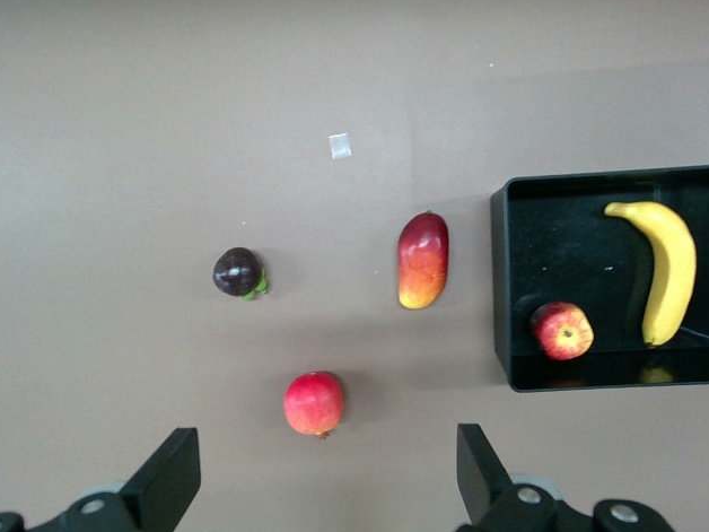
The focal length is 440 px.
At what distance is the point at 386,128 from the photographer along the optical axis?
562 millimetres

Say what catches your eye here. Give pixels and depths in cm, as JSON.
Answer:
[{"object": "box", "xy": [500, 282], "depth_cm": 52.8}]

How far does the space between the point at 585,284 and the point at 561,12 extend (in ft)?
1.118

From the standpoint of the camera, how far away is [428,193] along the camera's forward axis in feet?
1.865

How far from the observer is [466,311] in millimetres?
584

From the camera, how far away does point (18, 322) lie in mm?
624

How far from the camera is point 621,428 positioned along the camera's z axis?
23.28 inches

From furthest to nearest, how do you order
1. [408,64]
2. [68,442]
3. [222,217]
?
[68,442]
[222,217]
[408,64]

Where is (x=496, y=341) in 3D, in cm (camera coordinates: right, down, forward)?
(18.7, 10.0, 57.5)

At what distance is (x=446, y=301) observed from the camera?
584mm

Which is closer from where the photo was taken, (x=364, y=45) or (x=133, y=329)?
(x=364, y=45)

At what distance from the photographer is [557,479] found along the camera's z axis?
603 mm

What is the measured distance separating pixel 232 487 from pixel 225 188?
0.430 m

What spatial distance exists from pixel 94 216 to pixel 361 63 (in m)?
0.414

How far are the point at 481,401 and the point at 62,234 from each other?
0.623 meters

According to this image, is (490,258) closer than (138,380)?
Yes

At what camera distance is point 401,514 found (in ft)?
2.042

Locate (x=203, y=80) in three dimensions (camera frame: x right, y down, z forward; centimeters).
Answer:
(-19.6, -24.1, 56.9)
